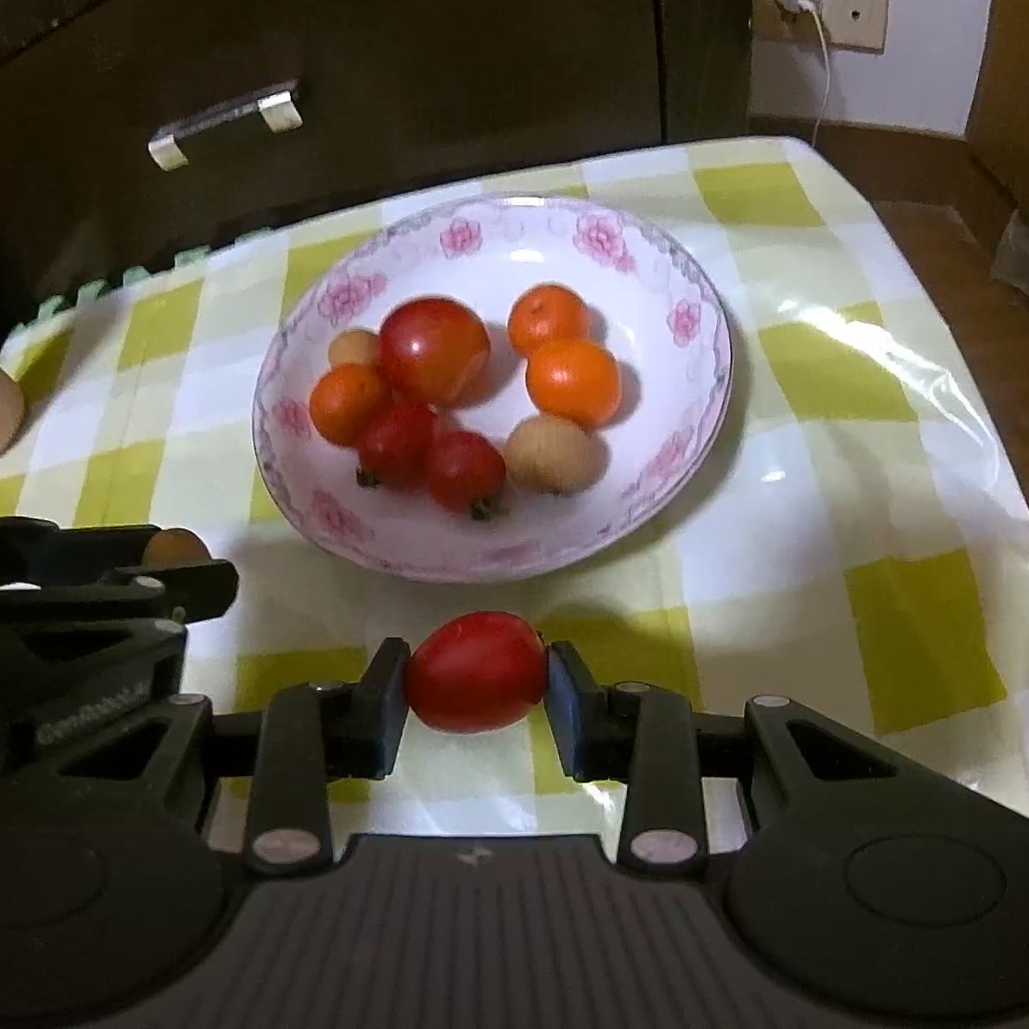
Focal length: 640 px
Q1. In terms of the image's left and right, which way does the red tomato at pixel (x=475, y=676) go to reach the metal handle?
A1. Left

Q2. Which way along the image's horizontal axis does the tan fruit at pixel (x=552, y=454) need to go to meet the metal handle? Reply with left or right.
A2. Left

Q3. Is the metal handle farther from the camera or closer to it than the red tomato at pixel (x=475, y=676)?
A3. Farther

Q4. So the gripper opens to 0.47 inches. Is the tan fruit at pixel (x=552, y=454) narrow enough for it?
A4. No

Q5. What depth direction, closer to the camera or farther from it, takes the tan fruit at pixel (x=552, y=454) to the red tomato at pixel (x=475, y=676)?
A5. Closer

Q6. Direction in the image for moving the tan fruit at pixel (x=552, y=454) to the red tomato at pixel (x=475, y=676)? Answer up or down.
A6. Down

